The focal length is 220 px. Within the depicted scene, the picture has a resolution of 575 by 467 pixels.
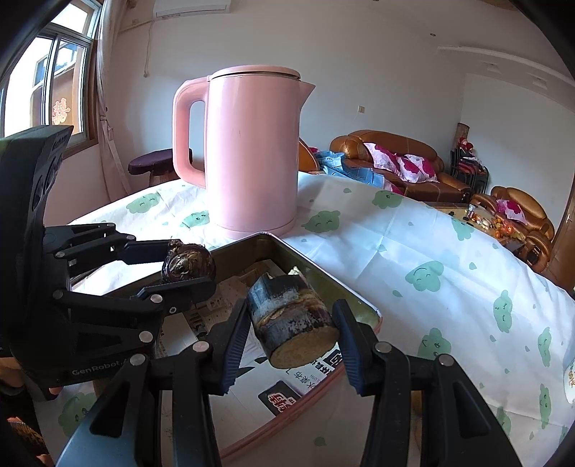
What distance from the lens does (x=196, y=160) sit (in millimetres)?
1995

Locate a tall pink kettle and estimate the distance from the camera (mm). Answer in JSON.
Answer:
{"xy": [252, 155], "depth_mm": 239}

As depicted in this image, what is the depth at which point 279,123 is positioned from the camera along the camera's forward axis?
228 millimetres

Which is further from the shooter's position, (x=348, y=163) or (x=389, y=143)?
(x=389, y=143)

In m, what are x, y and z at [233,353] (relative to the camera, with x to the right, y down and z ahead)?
(-0.023, 0.043, 0.080)

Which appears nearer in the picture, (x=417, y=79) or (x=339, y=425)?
(x=339, y=425)

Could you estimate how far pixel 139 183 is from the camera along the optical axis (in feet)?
6.020

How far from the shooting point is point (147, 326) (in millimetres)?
90

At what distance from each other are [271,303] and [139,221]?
1.085ft

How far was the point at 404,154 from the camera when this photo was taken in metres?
2.443

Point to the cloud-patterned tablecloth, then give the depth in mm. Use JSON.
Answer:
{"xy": [431, 259], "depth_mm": 265}

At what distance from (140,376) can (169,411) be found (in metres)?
0.098

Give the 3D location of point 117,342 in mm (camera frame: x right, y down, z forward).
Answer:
(-78, 43, 70)

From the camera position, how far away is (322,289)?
190 millimetres

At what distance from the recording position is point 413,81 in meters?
2.197

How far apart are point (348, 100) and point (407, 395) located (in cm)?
293.1

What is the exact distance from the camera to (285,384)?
14.0cm

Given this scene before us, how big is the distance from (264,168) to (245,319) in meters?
0.197

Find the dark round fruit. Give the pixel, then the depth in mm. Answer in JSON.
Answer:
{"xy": [187, 264], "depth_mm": 139}
